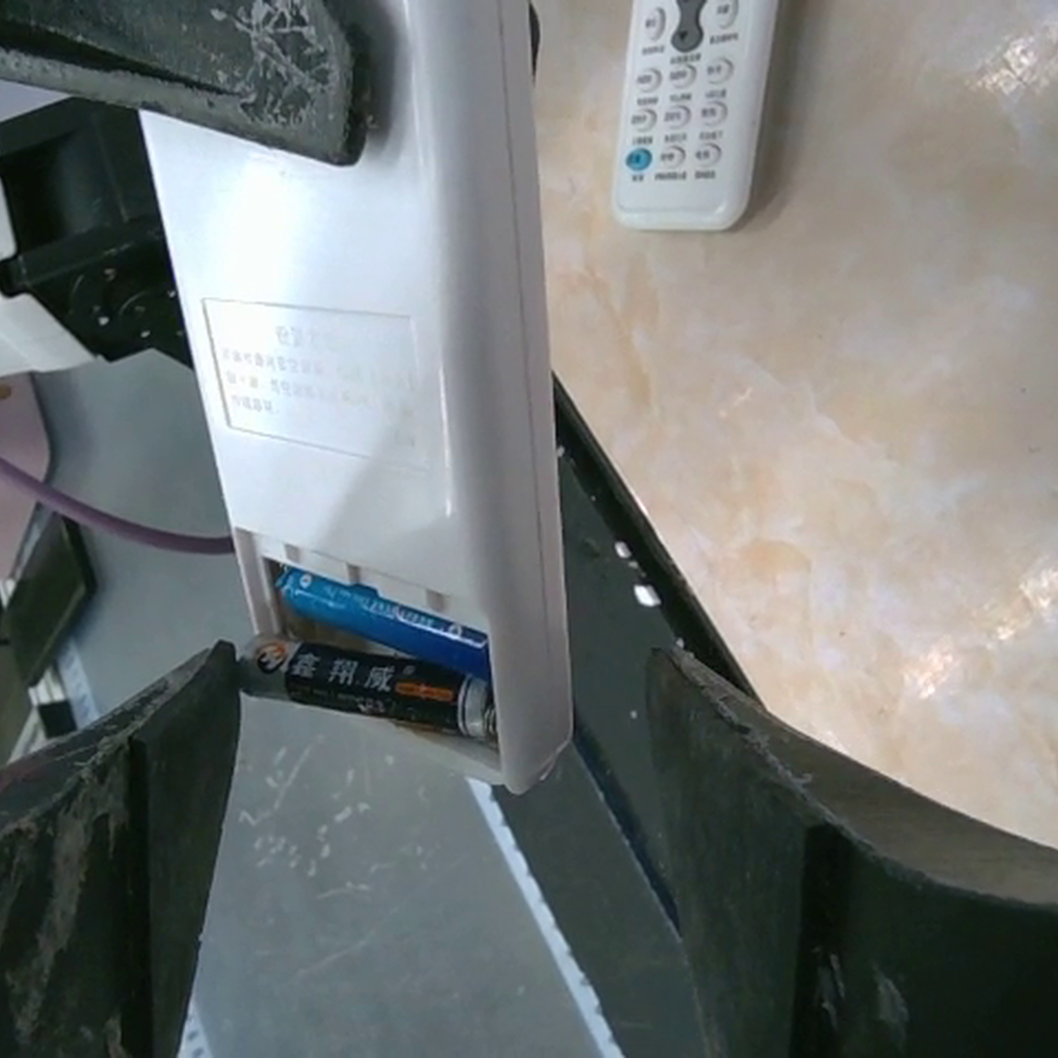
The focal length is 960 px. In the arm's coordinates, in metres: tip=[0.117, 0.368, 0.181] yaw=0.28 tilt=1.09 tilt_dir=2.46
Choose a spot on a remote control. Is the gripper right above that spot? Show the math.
Remote control: pixel (697, 60)
Spot straight below the gripper: (442, 666)
Offset right in the picture ≈ -0.050 m, after correcting for the viewing angle (in raw pixels, the point is right of the landing spot)
Offset up in the picture ≈ 0.152 m
Picture right, in the arm's axes = (cos(yaw), sin(yaw)) = (cos(0.28), sin(0.28)) = (0.961, 0.276)
Picture up, in the arm's axes = (-sin(yaw), cos(yaw)) = (-0.276, 0.961)
Move = offset right × picture right + offset up × picture up = -0.050 × (0.961, 0.276) + 0.152 × (-0.276, 0.961) = (-0.090, 0.132) m
Goal = tip + move = (0.117, 0.368) + (-0.090, 0.132) = (0.027, 0.500) m
Distance to move = √((-0.090)² + 0.132²) = 0.160 m
Lined up (within 0.02 m)? 0.160 ≥ 0.02, so no
